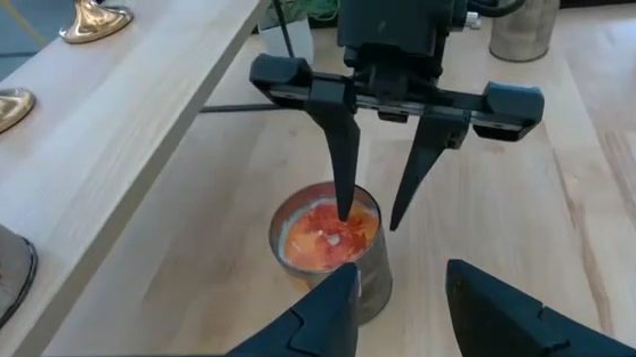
Q: On the wrist camera, does the arm need to shift up or down to be pointed dead at the gold holder at column 102, row 21?
A: Head up to aim at the gold holder at column 102, row 21.
Q: My fingers vs the gold holder at column 102, row 21: how far apart, left to right?
A: Roughly 252 millimeters to the left.
Q: How far should I advance the hand so its fingertips are level with the gold holder at column 102, row 21?
A: Something like 276 millimeters.
